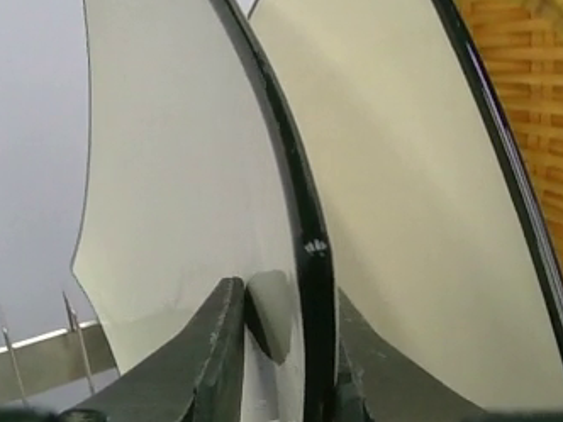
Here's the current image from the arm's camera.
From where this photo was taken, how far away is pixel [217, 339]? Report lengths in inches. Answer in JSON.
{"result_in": 4.1}
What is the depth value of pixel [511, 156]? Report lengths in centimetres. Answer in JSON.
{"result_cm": 14.2}
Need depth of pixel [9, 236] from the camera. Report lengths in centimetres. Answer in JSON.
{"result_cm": 43.6}
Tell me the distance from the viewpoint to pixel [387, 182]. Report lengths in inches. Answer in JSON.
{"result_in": 7.1}
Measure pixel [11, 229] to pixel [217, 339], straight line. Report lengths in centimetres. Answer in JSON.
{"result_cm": 36.9}
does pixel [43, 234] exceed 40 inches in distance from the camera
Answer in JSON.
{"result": false}
